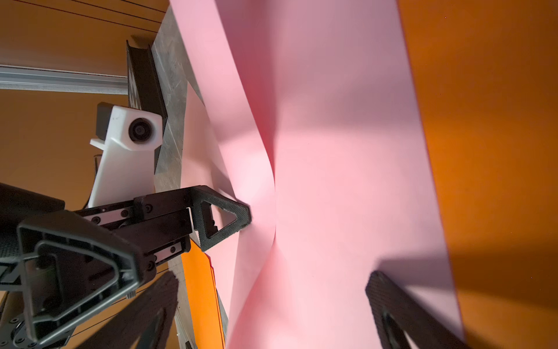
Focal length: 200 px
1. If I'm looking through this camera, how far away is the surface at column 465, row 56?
around 6.4 cm
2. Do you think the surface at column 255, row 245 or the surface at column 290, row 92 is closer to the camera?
the surface at column 290, row 92
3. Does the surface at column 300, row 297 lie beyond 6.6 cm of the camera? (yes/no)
yes
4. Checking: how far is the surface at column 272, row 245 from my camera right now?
around 16.5 cm
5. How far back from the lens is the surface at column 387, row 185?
around 8.8 cm
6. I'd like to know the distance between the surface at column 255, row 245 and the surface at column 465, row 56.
around 17.7 cm
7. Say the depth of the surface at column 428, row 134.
around 7.4 cm
